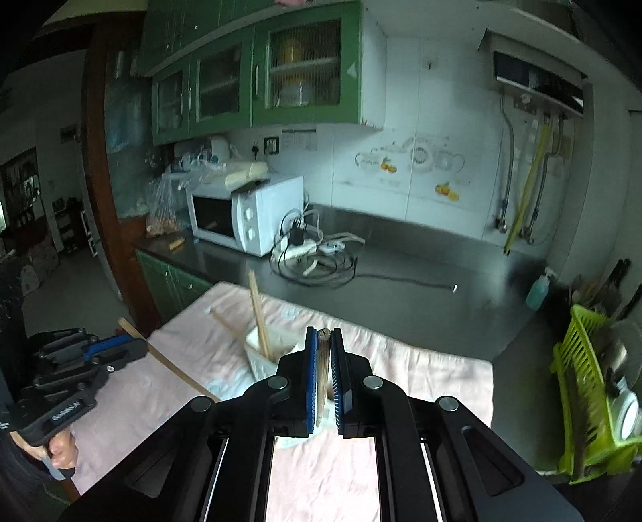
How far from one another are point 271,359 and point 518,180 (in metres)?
0.97

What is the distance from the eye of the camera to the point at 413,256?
941 mm

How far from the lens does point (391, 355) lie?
0.51 m

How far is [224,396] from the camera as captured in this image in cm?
41.2

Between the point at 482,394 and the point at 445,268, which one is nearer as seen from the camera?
the point at 482,394

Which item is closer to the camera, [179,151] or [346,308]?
[346,308]

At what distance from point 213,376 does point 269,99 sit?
2.595 feet

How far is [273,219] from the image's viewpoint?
2.842 ft

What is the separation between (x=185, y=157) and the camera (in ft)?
3.44

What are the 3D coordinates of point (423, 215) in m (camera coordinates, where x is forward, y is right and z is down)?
(0.902, 0.410, -0.231)

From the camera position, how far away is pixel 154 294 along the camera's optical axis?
1174 millimetres

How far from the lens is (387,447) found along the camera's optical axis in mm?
53

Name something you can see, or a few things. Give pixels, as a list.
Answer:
- holder (260, 349)

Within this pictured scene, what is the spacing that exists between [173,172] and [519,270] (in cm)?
168.7

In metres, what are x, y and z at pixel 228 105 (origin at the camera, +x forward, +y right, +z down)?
(0.700, -0.334, -0.610)

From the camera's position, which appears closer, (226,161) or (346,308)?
(346,308)

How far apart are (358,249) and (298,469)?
80.3cm

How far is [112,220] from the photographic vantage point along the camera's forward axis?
897 mm
